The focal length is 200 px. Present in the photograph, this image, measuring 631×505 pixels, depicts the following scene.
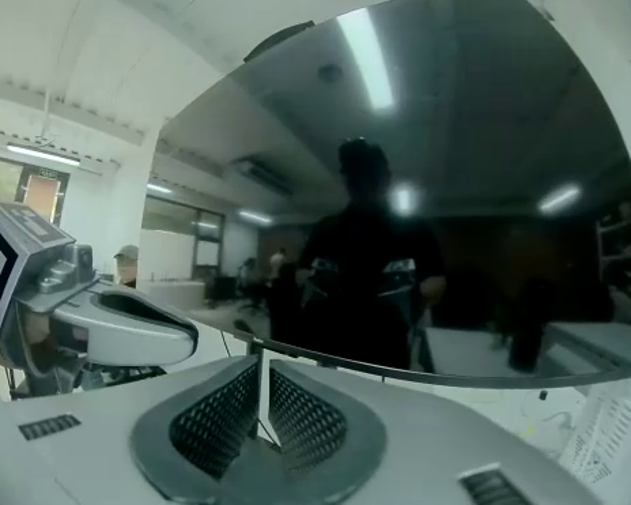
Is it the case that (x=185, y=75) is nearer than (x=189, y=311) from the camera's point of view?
No

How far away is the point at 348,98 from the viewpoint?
12.25 inches

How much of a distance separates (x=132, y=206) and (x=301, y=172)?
2645 mm

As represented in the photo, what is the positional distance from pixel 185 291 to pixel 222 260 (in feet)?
0.492

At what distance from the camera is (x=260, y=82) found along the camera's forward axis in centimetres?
40.4

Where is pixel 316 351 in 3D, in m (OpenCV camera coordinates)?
(0.005, 0.141, 0.279)

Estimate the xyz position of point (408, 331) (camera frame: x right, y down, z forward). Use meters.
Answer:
(0.117, 0.094, 0.241)

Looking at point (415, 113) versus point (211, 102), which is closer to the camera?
point (415, 113)

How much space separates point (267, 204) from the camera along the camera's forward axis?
35.0 cm

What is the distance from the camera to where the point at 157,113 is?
1.641 meters

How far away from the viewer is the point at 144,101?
4.661ft

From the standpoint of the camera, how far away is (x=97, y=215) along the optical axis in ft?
6.892

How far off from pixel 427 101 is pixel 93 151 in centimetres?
402.6

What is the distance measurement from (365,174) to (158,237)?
58.2 cm

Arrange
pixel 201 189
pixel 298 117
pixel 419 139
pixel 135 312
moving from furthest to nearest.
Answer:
pixel 201 189 → pixel 298 117 → pixel 419 139 → pixel 135 312

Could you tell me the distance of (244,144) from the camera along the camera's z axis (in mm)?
391

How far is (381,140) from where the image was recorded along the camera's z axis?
0.284 metres

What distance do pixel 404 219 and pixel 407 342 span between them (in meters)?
0.151

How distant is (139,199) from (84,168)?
1769 millimetres

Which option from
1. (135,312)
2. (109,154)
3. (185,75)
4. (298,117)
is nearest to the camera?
(135,312)

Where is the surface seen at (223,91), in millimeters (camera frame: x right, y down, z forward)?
(-237, -464, 459)

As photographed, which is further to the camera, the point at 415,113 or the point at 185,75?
the point at 185,75

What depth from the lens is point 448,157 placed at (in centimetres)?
24.7
